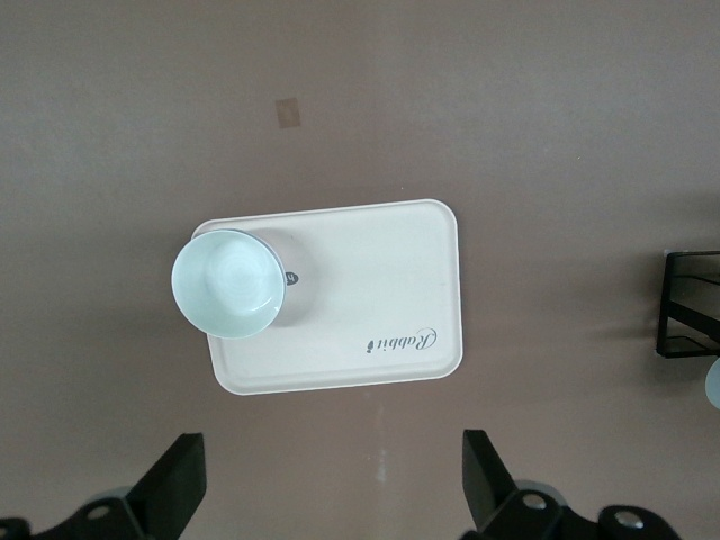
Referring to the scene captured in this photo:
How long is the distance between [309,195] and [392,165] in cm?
9.8

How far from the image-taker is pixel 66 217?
0.501 metres

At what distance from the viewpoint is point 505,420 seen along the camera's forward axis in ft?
1.845

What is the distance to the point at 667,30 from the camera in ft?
1.487

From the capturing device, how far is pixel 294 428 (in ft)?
1.857

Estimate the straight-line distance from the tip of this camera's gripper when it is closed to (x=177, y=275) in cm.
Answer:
35.3

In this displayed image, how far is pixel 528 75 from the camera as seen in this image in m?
0.464

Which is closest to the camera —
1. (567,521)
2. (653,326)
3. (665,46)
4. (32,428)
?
(567,521)

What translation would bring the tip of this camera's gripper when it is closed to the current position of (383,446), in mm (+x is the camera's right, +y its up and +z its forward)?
(36, -163, 408)

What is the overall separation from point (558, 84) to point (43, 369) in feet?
2.299

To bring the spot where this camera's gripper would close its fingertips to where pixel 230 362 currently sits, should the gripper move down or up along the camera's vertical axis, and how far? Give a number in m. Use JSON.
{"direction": "down", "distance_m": 0.047}

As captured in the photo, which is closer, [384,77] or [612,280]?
[384,77]

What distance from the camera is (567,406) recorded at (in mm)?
558

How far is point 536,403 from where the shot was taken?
0.557 m

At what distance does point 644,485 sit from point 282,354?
20.33 inches

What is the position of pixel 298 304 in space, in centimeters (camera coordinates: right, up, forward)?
(-7.8, -3.5, 52.4)

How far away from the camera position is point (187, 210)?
49.9cm

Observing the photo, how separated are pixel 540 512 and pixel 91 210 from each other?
550 mm

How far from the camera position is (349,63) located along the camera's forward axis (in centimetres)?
46.2

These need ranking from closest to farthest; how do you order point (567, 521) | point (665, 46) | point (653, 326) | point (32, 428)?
point (567, 521)
point (665, 46)
point (653, 326)
point (32, 428)

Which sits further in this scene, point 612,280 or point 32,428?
point 32,428

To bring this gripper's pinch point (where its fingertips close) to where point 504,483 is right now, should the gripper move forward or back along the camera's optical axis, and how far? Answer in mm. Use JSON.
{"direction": "back", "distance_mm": 49}

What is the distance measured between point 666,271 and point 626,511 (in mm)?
518

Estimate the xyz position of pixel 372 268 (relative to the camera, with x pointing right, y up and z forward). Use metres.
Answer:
(0.011, 0.008, 0.514)

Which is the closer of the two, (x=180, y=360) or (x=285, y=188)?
(x=285, y=188)

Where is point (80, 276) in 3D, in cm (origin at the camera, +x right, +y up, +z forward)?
(-33.9, -0.2, 51.8)

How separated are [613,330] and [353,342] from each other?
12.61 inches
